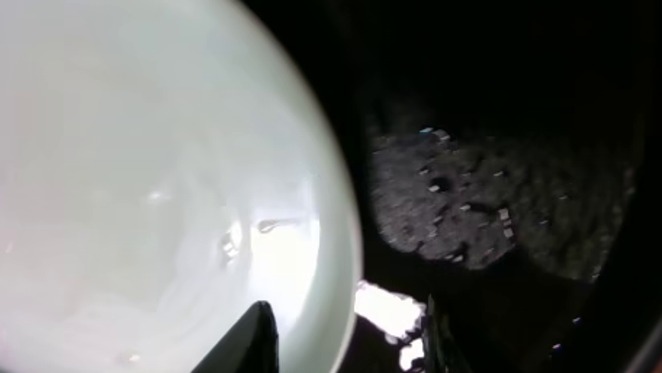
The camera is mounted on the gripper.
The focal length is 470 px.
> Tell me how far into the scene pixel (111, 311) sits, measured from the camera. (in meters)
0.175m
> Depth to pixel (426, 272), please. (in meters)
0.152m
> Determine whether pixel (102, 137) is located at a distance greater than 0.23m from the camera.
no
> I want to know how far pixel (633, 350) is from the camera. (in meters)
0.149m
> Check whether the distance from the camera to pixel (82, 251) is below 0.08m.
no
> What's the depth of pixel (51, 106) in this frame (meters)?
0.150m
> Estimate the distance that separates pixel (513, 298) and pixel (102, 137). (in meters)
0.141m
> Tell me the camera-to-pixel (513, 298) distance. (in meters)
0.150m
